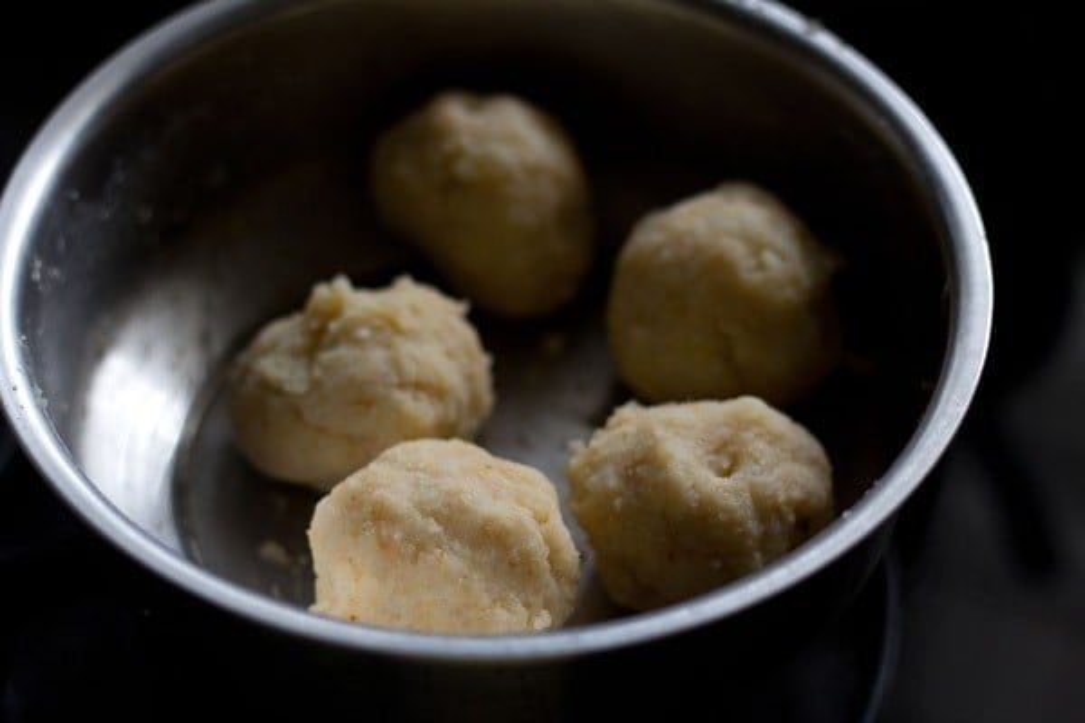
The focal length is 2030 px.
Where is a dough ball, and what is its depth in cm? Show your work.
Pixel: (443, 544)
Opposite edges: (310, 534), (577, 555)
Size in pixels = sqrt((577 - 310)^2 + (555 - 534)^2) = 268 px
Real size ≈ 5.0 cm
Distance from the camera = focal length * real size / size in pixels = 2030 * 5.0 / 268 = 37.9 cm
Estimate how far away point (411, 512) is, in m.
0.377
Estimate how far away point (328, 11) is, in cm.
47.8
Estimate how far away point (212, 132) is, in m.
0.479
